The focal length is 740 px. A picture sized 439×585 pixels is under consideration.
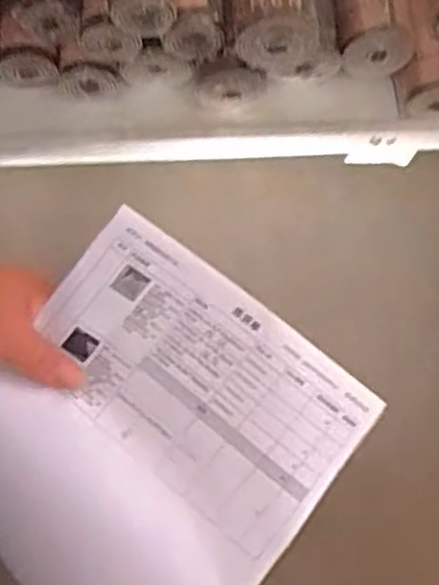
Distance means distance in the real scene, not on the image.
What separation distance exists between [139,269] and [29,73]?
0.69 m

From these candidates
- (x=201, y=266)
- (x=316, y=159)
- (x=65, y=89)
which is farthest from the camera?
(x=316, y=159)

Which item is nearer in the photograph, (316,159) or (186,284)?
(186,284)

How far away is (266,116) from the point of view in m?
1.05

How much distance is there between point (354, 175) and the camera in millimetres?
1190

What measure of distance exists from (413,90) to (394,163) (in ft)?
0.52

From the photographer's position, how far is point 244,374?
47.9 cm

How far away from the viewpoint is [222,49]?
983mm

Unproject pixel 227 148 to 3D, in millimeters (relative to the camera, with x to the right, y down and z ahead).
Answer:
(12, -215, 1085)

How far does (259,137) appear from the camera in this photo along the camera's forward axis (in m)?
1.07

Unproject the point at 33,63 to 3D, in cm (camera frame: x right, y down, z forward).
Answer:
(-26.9, -33.0, 102.2)

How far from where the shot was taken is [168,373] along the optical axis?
18.87 inches

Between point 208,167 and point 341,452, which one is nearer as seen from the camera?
point 341,452

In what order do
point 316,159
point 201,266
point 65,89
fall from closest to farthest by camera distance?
point 201,266 < point 65,89 < point 316,159

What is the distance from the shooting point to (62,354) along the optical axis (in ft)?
1.54

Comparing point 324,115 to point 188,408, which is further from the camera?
point 324,115

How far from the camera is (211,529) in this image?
49.1 centimetres

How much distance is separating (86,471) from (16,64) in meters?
0.73

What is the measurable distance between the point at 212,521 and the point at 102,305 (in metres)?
0.15

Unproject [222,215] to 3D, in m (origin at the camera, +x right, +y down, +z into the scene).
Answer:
(0.005, -0.134, 1.272)

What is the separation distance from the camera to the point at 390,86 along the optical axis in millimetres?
1061

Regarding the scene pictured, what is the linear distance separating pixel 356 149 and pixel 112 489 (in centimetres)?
76.1

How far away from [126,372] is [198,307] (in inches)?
2.46
